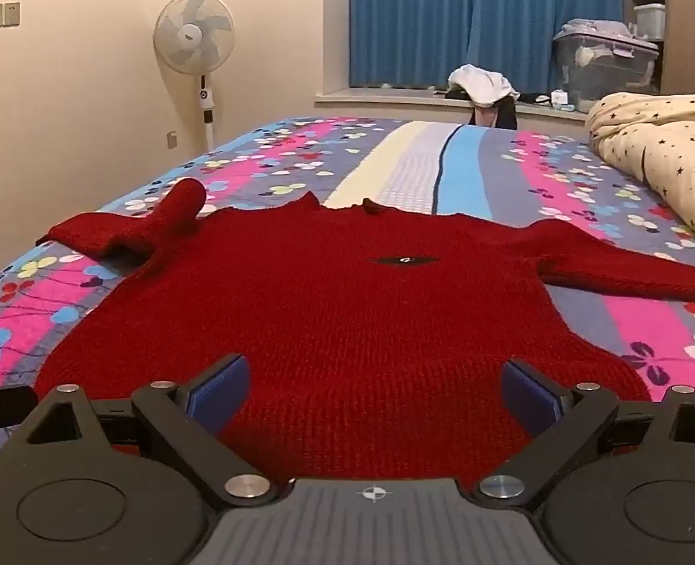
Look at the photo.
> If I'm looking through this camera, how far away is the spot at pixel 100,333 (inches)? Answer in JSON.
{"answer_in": 14.9}
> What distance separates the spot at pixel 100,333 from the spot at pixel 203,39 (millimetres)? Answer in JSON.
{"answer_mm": 1929}
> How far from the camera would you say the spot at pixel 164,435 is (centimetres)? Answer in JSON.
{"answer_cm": 7.1}
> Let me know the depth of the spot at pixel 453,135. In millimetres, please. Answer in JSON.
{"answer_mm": 1405}
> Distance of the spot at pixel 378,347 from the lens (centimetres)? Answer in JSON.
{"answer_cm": 37.3}
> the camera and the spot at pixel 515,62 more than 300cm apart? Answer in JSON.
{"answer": false}
